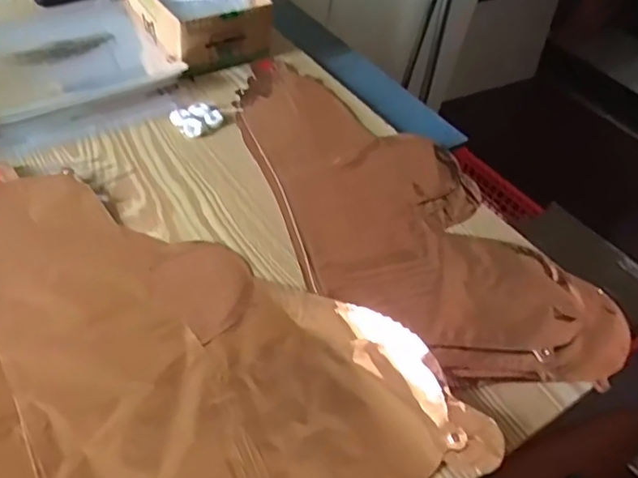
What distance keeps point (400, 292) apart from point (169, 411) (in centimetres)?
22.2

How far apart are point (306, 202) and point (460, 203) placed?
0.159 meters

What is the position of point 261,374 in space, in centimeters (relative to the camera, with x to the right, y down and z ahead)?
(-4.3, 10.0, 41.0)

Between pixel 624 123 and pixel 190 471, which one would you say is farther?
pixel 624 123

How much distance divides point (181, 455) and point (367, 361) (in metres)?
0.148

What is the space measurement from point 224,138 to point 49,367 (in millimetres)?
302

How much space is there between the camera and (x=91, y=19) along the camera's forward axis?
0.708 meters

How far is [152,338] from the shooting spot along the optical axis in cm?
41.9

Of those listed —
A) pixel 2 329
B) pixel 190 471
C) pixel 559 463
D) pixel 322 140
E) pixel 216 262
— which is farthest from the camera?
pixel 559 463

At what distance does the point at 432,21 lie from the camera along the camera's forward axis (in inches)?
51.57

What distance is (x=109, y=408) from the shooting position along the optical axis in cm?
37.6

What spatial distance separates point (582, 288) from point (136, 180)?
425 mm

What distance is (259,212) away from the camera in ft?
1.732

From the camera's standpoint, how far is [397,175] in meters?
0.577

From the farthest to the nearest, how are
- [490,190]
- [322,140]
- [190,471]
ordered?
[490,190] > [322,140] > [190,471]

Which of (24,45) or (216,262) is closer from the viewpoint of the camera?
(216,262)

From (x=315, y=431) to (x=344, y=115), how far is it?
0.379 meters

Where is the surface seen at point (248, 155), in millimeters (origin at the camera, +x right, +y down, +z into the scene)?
(-74, -87, 580)

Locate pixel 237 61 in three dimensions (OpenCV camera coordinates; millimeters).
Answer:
(-101, -222, 689)

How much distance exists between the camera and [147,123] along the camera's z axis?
1.946 ft

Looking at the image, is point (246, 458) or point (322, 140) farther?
point (322, 140)

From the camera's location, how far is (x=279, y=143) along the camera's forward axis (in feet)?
1.955

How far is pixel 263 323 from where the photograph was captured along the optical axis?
0.442m
